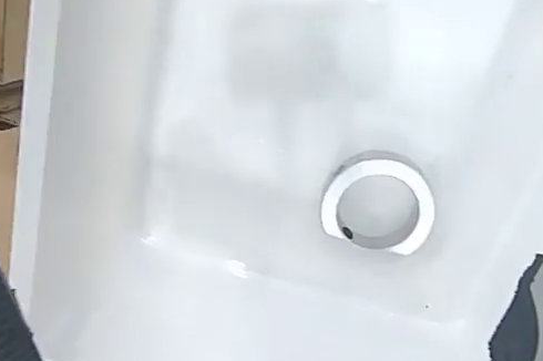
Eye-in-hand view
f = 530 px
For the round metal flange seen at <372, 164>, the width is 5 cm.
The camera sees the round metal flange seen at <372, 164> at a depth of 23 cm.
